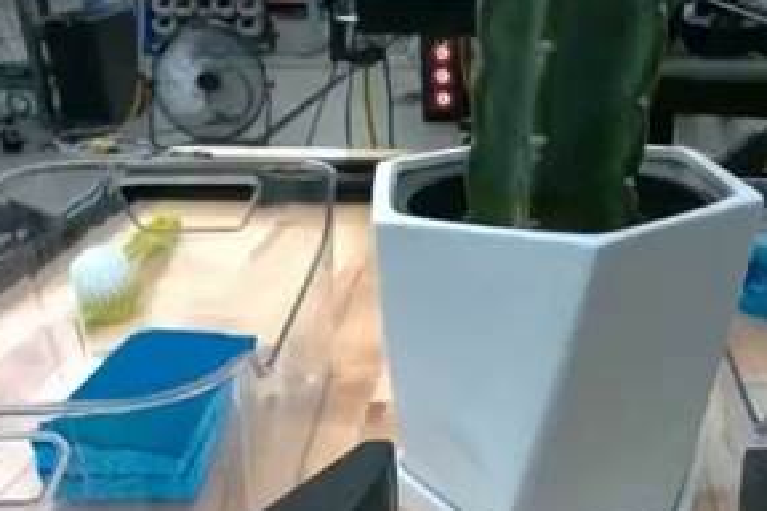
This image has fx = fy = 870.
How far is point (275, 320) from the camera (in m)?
0.499
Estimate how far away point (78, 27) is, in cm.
322.6
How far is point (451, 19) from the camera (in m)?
0.977
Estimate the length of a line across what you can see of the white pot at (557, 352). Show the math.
Physical size ≈ 11.9 cm
Edges: (387, 369), (717, 369)
Size in the image = 717 - 387 = 330 px
